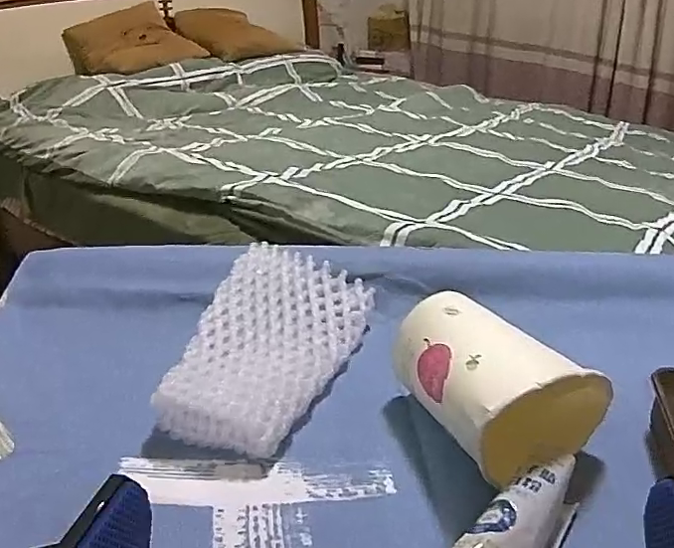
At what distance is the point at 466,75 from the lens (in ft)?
10.48

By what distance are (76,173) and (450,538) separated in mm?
1346

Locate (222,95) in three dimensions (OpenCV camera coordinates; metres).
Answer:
(-0.378, -0.580, 1.917)

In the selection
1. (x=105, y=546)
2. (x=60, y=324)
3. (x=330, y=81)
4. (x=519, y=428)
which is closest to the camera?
(x=105, y=546)

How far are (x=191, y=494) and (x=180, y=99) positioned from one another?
176.8 cm

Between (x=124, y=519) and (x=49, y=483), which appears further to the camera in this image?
(x=49, y=483)

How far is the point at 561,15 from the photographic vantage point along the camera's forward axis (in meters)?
2.80

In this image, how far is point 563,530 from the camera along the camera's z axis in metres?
0.22

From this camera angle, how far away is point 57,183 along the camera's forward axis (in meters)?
1.39

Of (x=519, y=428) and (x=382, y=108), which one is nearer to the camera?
(x=519, y=428)

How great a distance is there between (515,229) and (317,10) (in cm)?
245.1

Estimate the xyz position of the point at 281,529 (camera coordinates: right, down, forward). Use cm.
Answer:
(-2.3, 9.8, 22.2)

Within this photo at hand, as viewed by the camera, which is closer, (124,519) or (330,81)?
(124,519)

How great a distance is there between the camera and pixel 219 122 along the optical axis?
1643 millimetres

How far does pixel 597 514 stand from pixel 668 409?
6.6cm

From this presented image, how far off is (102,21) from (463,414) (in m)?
2.27

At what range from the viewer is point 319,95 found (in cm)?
202.4

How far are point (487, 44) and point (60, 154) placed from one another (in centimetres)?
242.3

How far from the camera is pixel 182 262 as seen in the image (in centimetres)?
38.9

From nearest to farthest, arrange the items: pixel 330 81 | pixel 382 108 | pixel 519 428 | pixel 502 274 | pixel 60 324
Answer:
1. pixel 519 428
2. pixel 60 324
3. pixel 502 274
4. pixel 382 108
5. pixel 330 81

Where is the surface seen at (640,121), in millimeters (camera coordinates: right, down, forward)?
(1479, -777, 2697)

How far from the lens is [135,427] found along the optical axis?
0.27m

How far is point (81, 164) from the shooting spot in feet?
4.43
